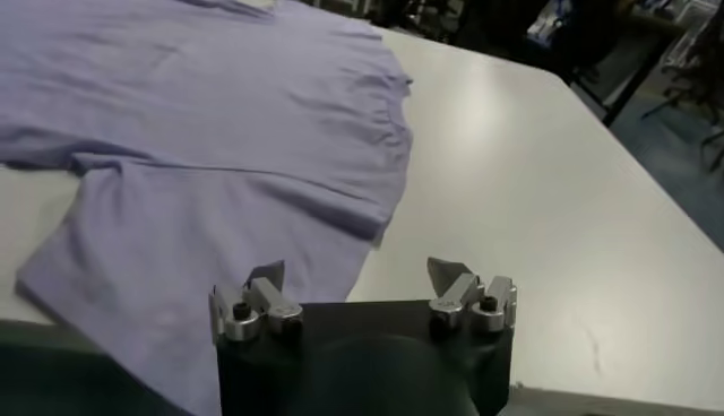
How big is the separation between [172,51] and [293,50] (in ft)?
0.393

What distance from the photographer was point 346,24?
0.491 metres

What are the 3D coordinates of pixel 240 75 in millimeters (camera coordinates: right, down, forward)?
(-118, -128, 350)

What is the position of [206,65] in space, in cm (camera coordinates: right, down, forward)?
(-15.0, -13.8, 35.0)

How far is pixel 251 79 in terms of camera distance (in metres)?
0.349

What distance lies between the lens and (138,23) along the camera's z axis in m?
0.382

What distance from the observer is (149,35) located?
36.8cm

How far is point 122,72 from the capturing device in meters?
0.314

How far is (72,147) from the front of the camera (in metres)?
0.239

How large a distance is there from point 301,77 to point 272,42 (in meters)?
0.079

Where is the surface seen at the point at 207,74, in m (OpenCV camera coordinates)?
(-0.145, -0.126, 0.340)

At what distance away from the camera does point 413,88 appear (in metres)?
0.415

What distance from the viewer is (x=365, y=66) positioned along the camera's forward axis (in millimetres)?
415

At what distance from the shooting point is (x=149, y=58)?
0.339 m
